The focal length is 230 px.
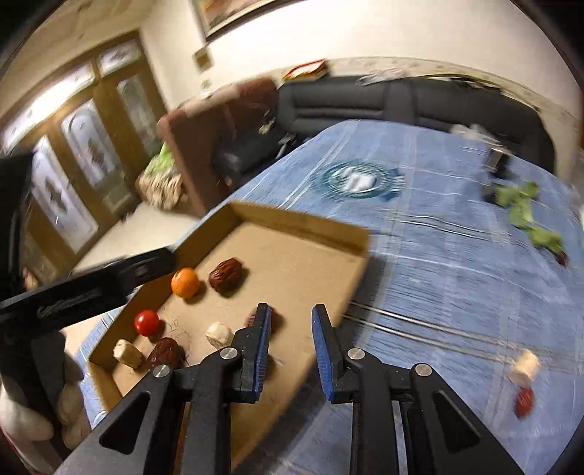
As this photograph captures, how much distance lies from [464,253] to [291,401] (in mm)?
236

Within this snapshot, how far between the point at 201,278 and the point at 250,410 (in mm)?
166

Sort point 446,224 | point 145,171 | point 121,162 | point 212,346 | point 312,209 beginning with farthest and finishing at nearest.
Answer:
point 121,162
point 145,171
point 312,209
point 446,224
point 212,346

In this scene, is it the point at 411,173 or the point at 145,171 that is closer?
the point at 411,173

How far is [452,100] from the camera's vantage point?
71.0 centimetres

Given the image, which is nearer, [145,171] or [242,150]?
[242,150]

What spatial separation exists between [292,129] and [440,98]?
3.186ft

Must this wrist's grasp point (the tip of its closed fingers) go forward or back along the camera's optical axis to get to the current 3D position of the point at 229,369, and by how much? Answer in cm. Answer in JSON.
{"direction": "back", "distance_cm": 6.0}

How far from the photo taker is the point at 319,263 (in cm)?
24.0

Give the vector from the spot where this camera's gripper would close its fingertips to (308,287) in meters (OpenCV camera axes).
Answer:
(0.018, -0.002, 0.094)

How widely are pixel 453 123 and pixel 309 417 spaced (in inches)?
51.09

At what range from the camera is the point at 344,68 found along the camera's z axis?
1.116m

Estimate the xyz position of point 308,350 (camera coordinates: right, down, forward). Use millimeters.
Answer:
(17, 84, 178)

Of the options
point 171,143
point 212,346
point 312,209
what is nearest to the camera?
point 212,346

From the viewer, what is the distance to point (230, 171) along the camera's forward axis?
51.62 inches

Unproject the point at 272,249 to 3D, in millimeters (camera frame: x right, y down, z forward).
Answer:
(-19, -4, 270)

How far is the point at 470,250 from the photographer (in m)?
0.199

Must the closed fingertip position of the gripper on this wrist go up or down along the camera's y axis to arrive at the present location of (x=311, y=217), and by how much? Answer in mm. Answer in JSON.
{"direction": "up", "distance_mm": 74}

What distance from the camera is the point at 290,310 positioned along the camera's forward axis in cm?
20.8

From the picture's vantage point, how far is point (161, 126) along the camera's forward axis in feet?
3.533

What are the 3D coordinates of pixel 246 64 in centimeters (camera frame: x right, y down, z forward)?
(-37.9, -169.1, 146.6)

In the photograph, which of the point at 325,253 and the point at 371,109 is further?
the point at 371,109

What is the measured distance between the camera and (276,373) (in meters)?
0.168

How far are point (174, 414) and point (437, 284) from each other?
0.233m

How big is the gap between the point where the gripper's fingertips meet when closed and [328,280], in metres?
0.103

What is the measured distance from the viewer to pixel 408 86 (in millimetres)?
829

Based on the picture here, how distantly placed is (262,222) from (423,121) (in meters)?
1.144
